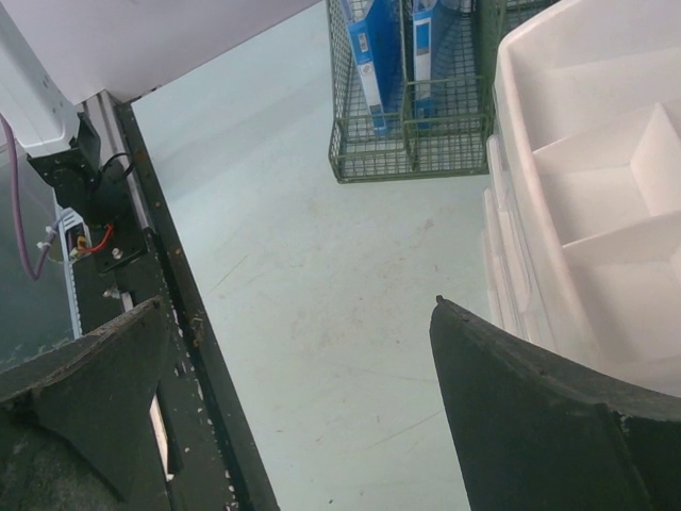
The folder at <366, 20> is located 40 cm from the end effector's fingertips.
